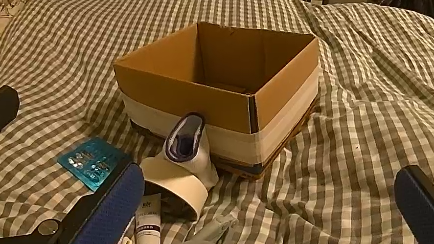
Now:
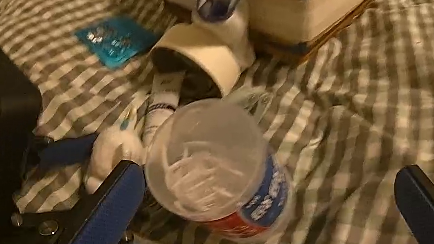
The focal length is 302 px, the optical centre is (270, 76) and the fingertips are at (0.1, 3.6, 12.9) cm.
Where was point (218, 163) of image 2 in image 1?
out of view
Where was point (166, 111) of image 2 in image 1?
[153, 232]
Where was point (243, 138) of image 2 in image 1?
out of view
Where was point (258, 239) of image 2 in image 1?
out of view
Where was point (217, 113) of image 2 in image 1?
out of view
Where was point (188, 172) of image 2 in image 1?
out of view
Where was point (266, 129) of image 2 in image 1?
[237, 240]
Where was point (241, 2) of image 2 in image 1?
[202, 139]
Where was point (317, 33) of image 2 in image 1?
[269, 154]
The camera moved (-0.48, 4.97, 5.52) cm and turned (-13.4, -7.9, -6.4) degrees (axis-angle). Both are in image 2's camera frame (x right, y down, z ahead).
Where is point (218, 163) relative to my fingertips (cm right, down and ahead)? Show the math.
Same point in image 1: out of view, so can't triangulate
Depth ≈ 14.0 cm
Right of the camera ≈ -2.5 cm
Down from the camera ≈ 4.2 cm
Offset = (right, down, depth) - fingertips = (-2.5, 4.2, 14.0) - (0.1, 3.6, 12.9) = (-2.6, 0.6, 1.1) cm
Between the fingers? maybe
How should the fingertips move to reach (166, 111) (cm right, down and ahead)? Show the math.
Same point in image 1: (153, 232)
Lens distortion: too large to triangulate
Depth ≈ 24.6 cm
Right of the camera ≈ -8.9 cm
Down from the camera ≈ 3.0 cm
Offset = (right, down, depth) - fingertips = (-8.9, 3.0, 24.6) - (0.1, 3.6, 12.9) = (-9.0, -0.6, 11.7) cm
Between the fingers? no
